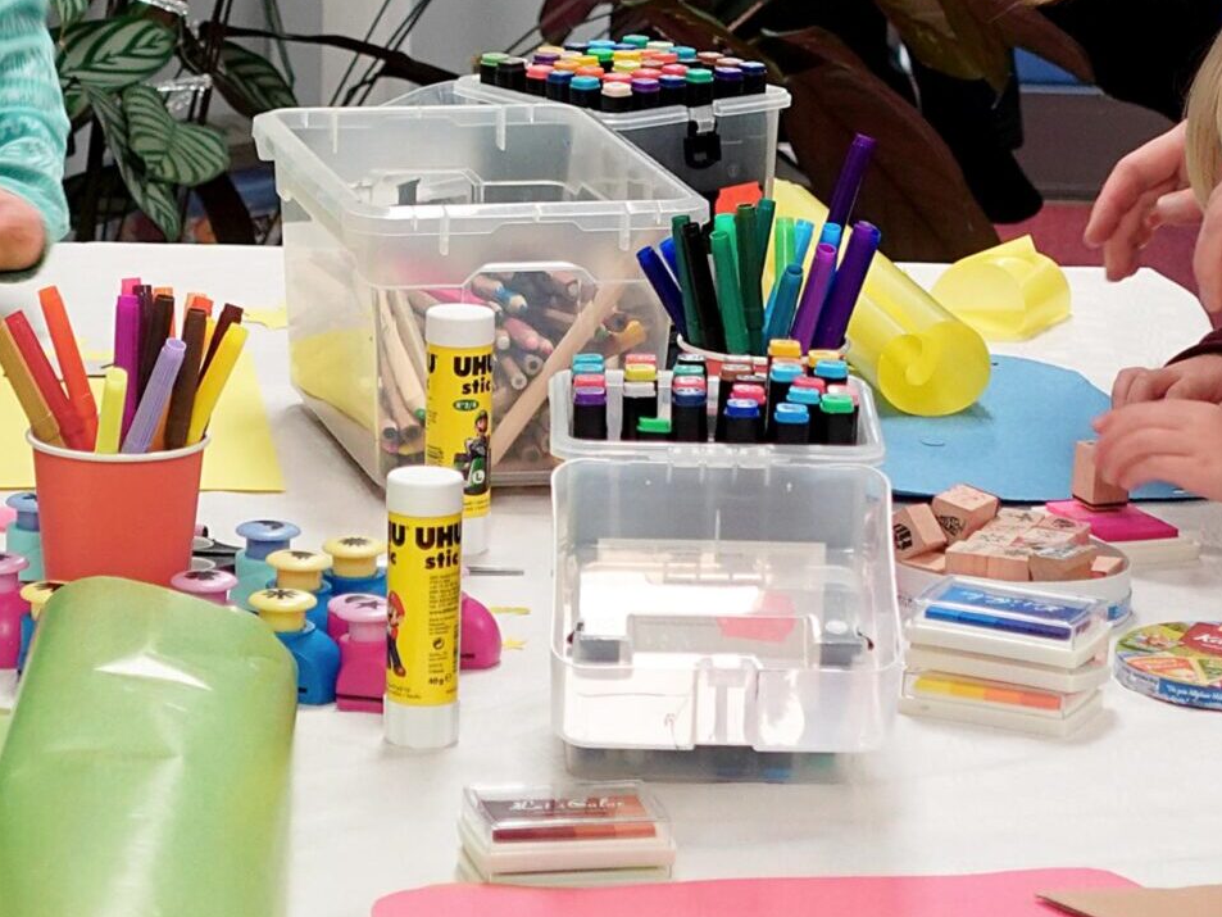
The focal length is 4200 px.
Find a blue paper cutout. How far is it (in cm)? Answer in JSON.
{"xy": [1005, 437], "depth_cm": 206.2}
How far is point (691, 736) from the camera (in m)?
1.691
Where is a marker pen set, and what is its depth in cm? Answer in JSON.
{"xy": [625, 73], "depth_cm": 223.2}
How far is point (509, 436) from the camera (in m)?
1.979
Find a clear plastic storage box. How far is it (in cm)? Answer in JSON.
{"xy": [458, 245], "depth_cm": 197.9}
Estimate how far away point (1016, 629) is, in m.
1.768
